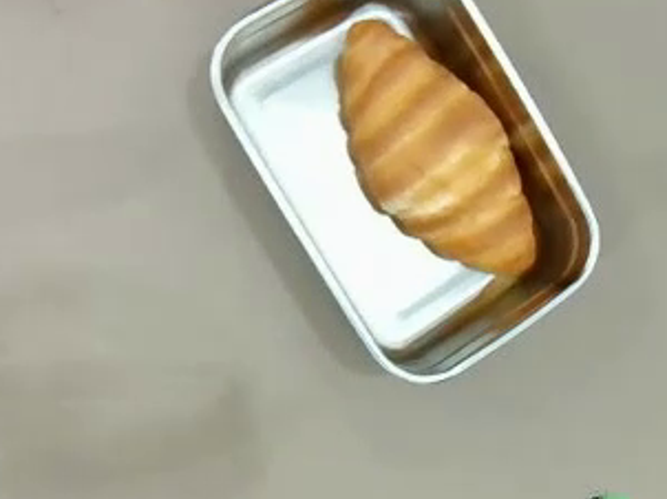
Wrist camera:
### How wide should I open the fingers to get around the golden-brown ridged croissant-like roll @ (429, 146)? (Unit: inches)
about 2.8 inches

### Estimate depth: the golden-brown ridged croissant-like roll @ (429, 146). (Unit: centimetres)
about 36.1 centimetres

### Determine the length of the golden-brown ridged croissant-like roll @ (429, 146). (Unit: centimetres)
about 12.7 centimetres

